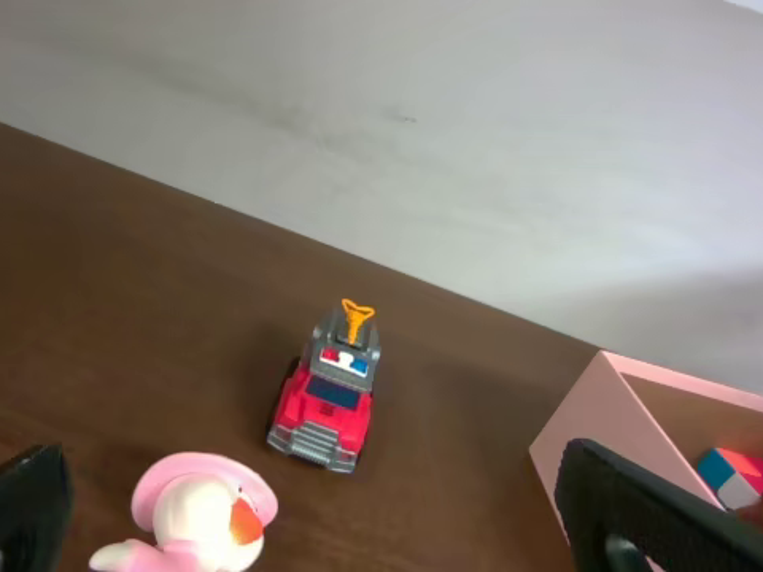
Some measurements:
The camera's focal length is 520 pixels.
Operator: If a robot sorting these two by position mixed up its rule and ordered them left-to-right instead of right-to-left, which comes first, the toy or the multicoloured puzzle cube near [741, 477]?
Robot: the toy
Operator: To slide the multicoloured puzzle cube near [741, 477] toward the toy, which way should I push it, right or left, from the camera's view?
Robot: left
